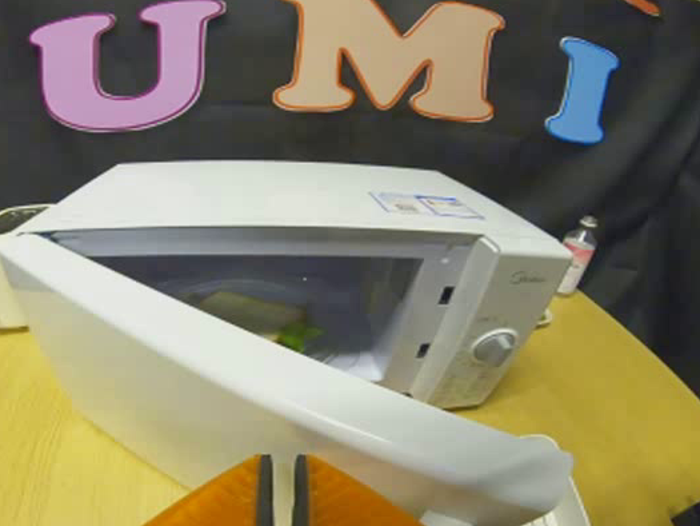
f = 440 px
Relative to the camera, the white microwave located at [286, 199] sits at a depth of 335 millimetres.
Relative to the camera, the food located at [296, 333] sits at a depth of 439 millimetres.
Relative to the camera, point [122, 64] sits at a depth of 512 millimetres.
Relative to the camera, point [626, 274] sits at a depth of 877 millimetres.
